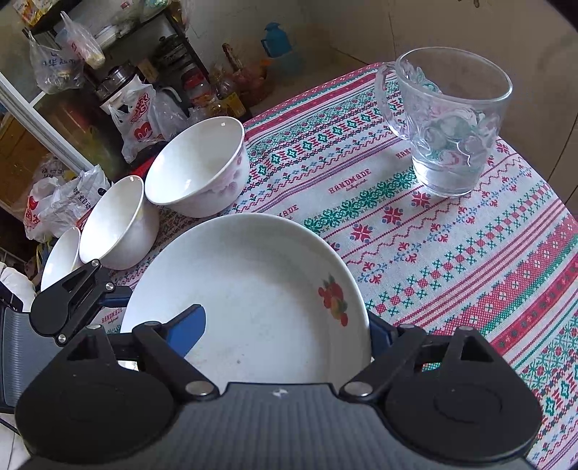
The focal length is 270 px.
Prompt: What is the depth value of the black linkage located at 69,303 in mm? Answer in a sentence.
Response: From the lens, the black linkage located at 69,303 is about 169 millimetres away.

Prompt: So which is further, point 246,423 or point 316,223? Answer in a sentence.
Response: For point 246,423 versus point 316,223, the deeper object is point 316,223.

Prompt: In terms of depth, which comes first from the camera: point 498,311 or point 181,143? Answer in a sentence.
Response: Of point 498,311 and point 181,143, nearest the camera position is point 498,311.

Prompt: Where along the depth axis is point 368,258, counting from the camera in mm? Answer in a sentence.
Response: The image puts point 368,258 at a depth of 186 millimetres.

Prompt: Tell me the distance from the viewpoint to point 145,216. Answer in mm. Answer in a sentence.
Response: The distance from the camera to point 145,216 is 241 millimetres.

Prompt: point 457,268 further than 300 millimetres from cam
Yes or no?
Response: no

